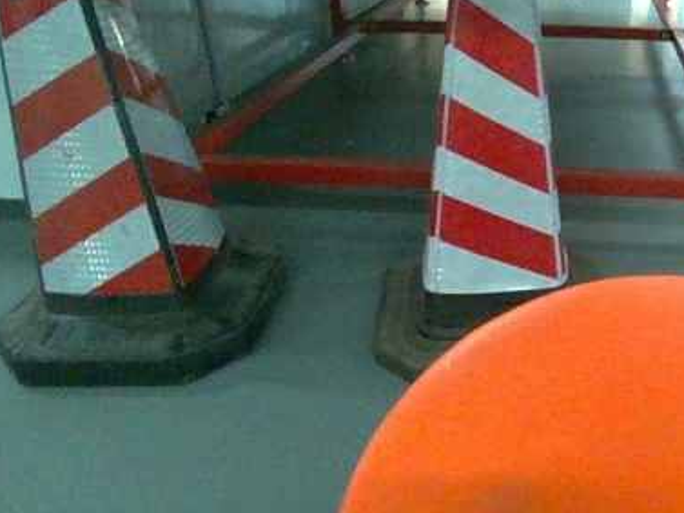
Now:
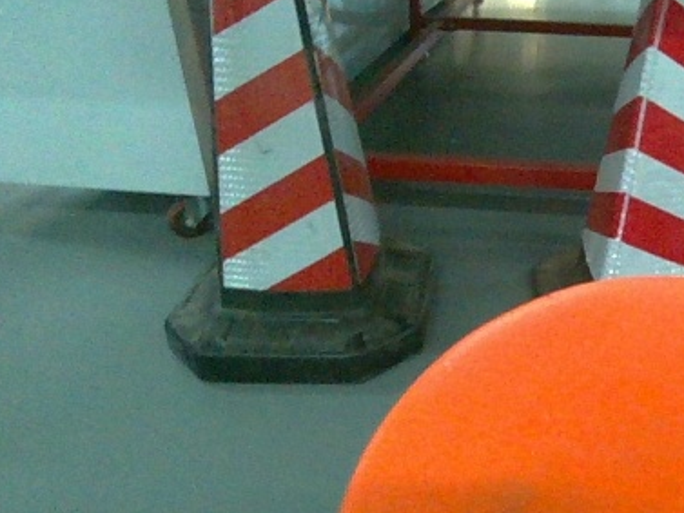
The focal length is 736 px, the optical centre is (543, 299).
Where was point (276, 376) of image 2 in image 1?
[97, 379]
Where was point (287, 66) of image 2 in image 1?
[81, 70]
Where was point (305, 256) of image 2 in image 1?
[122, 260]
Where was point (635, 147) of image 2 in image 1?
[443, 145]
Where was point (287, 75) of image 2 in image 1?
[82, 79]
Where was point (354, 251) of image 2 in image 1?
[175, 254]
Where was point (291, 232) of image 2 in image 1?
[105, 236]
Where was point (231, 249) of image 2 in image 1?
[47, 254]
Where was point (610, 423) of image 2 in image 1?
moved
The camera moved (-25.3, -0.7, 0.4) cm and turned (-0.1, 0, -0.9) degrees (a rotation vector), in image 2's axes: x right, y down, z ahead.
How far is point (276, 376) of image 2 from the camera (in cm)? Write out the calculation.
In image 1: (97, 379)
Lens distortion: small
Corrected for the turn = (97, 379) rotated by (0.1, 0, 0.9) degrees = (96, 371)
Shift in x = 96 − 276 = -180 px
Pixels from centre = 96 − 543 = -447 px
Depth = (focal length × move right − pixels from centre × move ahead) ÷ shift = (736 × (-25.3) − (-447) × 0.4) ÷ (-180) = (-18620.8 − (-178.8)) ÷ (-180) = -18442 ÷ (-180) = 102.5 cm
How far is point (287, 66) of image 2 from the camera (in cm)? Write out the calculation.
In image 1: (81, 70)
Lens distortion: small
Corrected for the turn = (81, 70) rotated by (0.1, 0, 0.9) degrees = (84, 61)
Shift in x = 84 − 287 = -203 px
Pixels from centre = 84 − 543 = -459 px
Depth = (focal length × move right − pixels from centre × move ahead) ÷ shift = (736 × (-25.3) − (-459) × 0.4) ÷ (-203) = (-18620.8 − (-183.6)) ÷ (-203) = -18437.2 ÷ (-203) = 90.8 cm
